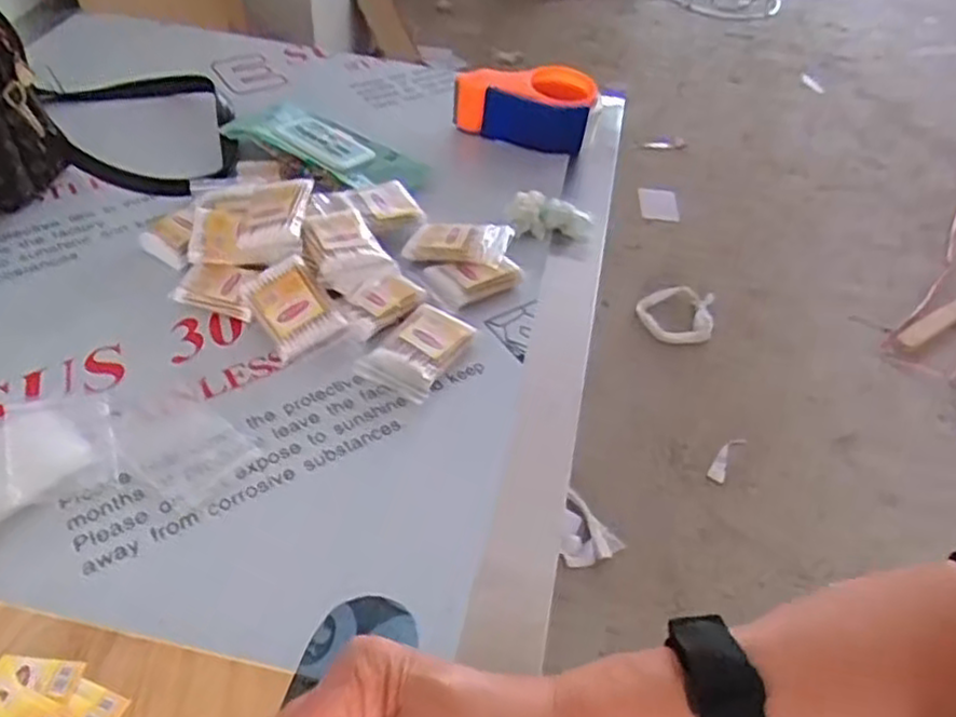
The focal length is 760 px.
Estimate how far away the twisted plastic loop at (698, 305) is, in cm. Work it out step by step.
Opposite edges: (636, 315), (712, 315)
Physical size ≈ 14.2 cm
Size in the image = 712 - 636 = 76 px
Depth = focal length * physical size / size in the image = 760 * 14.2 / 76 = 142.0 cm
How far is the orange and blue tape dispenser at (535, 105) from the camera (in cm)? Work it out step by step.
Opposite edges: (454, 85), (588, 117)
Physical size ≈ 15.9 cm
Size in the image = sqrt((588 - 454)^2 + (117 - 85)^2) = 138 px
Depth = focal length * physical size / size in the image = 760 * 15.9 / 138 = 87.6 cm
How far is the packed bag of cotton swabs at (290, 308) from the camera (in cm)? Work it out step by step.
Opposite edges: (266, 269), (316, 346)
Physical size ≈ 7.5 cm
Size in the image = sqrt((316 - 266)^2 + (346 - 269)^2) = 92 px
Depth = focal length * physical size / size in the image = 760 * 7.5 / 92 = 62.0 cm
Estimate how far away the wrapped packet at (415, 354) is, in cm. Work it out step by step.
Opposite edges: (447, 312), (384, 387)
Physical size ≈ 8.0 cm
Size in the image = sqrt((447 - 384)^2 + (387 - 312)^2) = 98 px
Depth = focal length * physical size / size in the image = 760 * 8.0 / 98 = 62.0 cm
